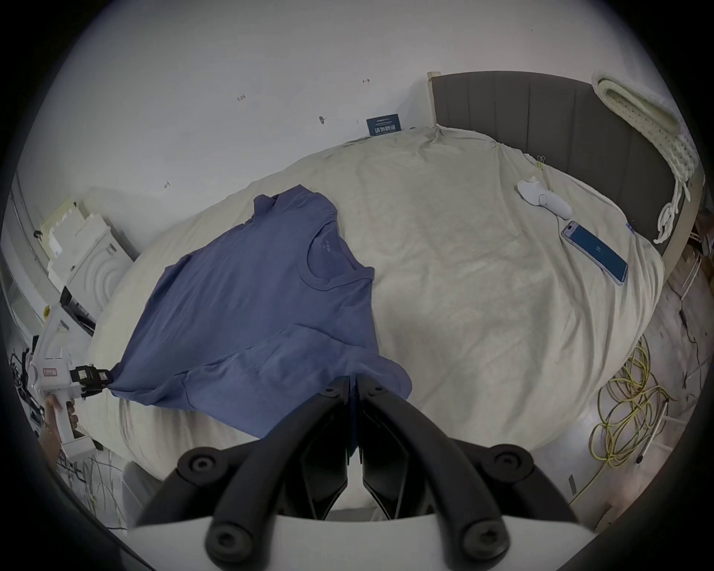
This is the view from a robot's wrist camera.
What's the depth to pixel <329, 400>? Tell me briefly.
Roughly 80 millimetres.
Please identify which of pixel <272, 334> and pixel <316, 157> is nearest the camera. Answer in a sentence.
Pixel <272, 334> is nearer.
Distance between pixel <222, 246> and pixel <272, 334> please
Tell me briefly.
342 millimetres or so.
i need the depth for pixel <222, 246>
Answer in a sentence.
That's 463 millimetres.
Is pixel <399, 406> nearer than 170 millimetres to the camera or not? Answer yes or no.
yes
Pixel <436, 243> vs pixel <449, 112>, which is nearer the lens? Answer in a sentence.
It looks like pixel <436, 243> is nearer.
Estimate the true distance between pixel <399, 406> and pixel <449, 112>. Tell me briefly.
Straight line: 1096 millimetres.
